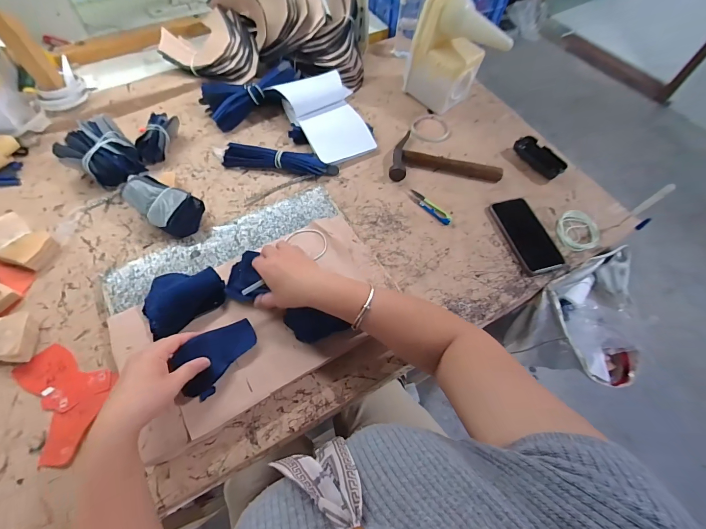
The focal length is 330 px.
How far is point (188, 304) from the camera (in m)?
0.476
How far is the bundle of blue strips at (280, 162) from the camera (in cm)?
64.6
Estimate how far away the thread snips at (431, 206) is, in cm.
62.5
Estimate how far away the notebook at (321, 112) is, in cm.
68.6
